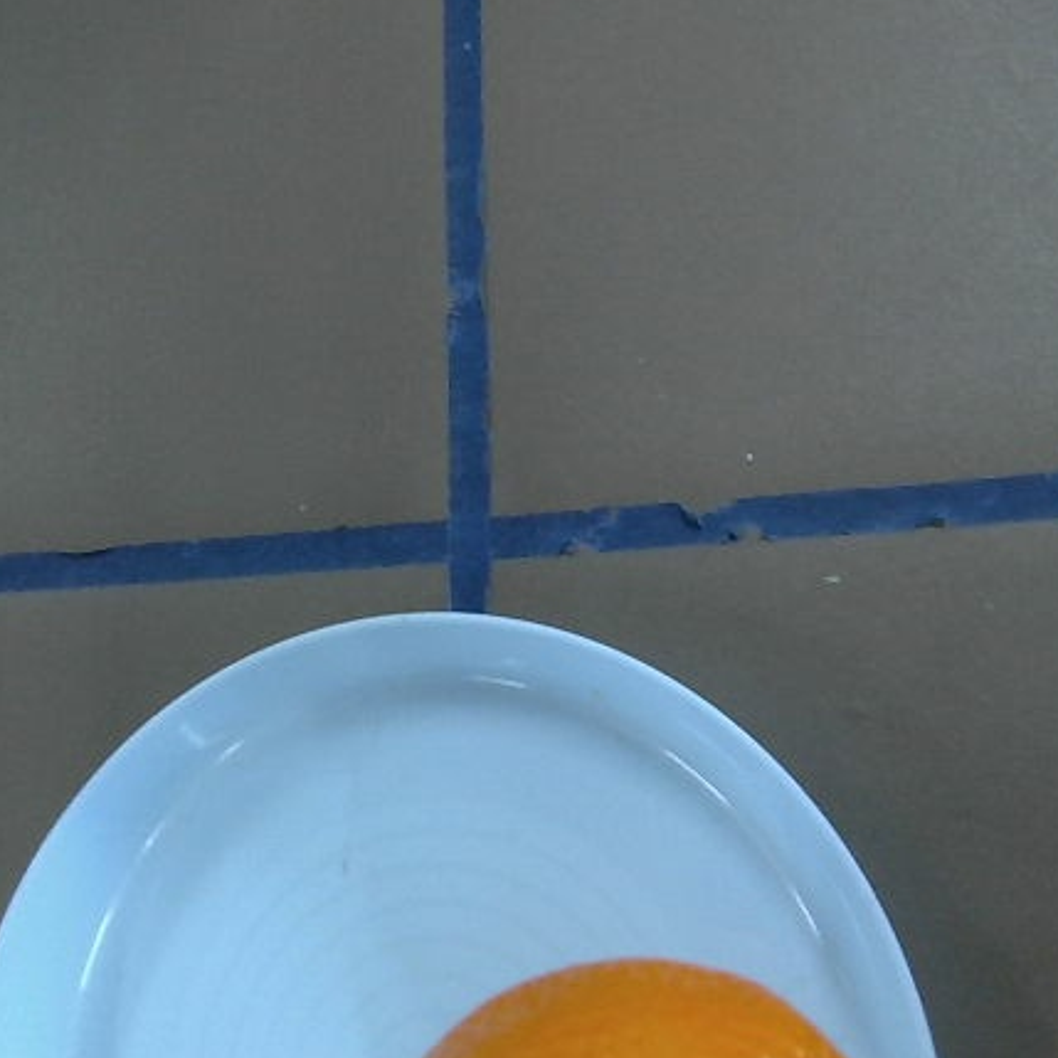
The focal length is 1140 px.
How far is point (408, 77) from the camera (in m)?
0.292
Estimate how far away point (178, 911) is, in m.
0.243
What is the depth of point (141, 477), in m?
0.278
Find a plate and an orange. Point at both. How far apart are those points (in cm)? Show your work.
Plate: at (371, 876), depth ≈ 23.7 cm
Orange: at (639, 1056), depth ≈ 16.8 cm
Difference across the image ≈ 5.0 cm
Depth difference = 23.7 - 16.8 = 6.9 cm
Distance = √(difference across the image² + depth difference²) = √(5.0² + 6.9²) = 8.5 cm
